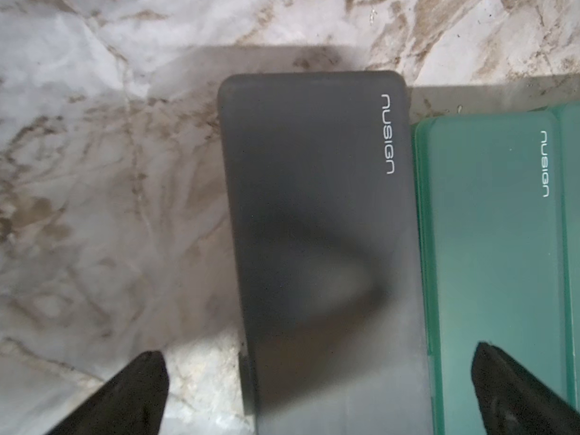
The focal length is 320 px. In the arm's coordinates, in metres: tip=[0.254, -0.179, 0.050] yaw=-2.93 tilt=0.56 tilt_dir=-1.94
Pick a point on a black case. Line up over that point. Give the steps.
Black case: pixel (314, 209)
Where the gripper would land: (309, 345)
Offset right in the image ≈ 0.002 m
Offset up in the image ≈ 0.042 m
Image right, in the arm's axes = (cos(yaw), sin(yaw)) = (cos(-2.93), sin(-2.93)) = (-0.978, -0.210)
Image up, in the arm's axes = (-sin(yaw), cos(yaw)) = (0.210, -0.978)
Move = offset right · image right + offset up · image up = 0.002 · (-0.978, -0.210) + 0.042 · (0.210, -0.978) = (0.007, -0.041) m
Goal = tip + move = (0.254, -0.179) + (0.007, -0.041) = (0.261, -0.220) m
Distance to move = √(0.007² + (-0.041)²) = 0.042 m
Lined up before moving (within 0.02 m)? 0.042 ≥ 0.02, so no
